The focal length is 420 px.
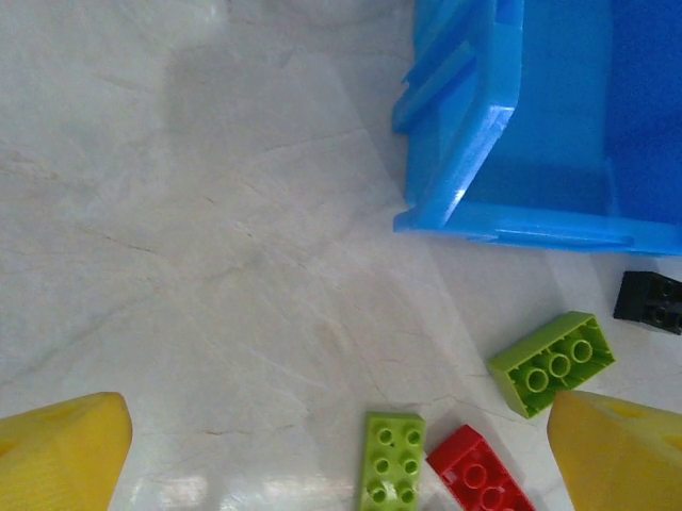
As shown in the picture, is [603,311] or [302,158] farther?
[603,311]

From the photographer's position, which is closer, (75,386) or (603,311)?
(75,386)

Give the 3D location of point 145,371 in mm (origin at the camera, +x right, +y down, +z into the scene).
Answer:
(-98, 59, 215)

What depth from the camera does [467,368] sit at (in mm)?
246

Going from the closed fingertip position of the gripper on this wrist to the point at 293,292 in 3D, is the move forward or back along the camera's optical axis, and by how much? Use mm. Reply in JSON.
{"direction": "forward", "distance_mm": 136}

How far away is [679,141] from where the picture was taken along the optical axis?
0.698ft

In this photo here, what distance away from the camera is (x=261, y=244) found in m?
0.226

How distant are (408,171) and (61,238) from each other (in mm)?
187

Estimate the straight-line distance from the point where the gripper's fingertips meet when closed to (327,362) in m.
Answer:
0.141

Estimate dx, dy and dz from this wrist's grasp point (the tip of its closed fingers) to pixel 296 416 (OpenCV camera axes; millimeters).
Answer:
(-22, 52, 136)

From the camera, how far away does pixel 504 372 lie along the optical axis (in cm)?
22.8

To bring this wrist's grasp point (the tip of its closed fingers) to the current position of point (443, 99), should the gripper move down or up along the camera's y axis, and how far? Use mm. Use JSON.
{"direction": "up", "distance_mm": 101}

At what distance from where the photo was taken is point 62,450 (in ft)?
0.236

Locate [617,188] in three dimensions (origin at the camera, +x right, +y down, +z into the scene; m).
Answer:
(0.169, -0.041, 0.248)

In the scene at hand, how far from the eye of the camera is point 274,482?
226mm

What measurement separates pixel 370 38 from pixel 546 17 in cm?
11.3

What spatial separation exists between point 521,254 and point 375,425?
13.2 centimetres

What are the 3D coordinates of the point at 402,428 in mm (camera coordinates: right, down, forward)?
(37, 94, 229)

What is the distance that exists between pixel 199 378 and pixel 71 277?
8.3 centimetres

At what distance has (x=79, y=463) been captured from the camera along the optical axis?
0.076m

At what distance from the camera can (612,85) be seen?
256 mm

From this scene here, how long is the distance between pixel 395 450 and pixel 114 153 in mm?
217

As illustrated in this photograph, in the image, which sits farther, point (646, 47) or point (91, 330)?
point (646, 47)

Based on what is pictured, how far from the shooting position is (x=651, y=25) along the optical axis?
0.767ft

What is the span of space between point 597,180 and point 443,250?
10.9cm
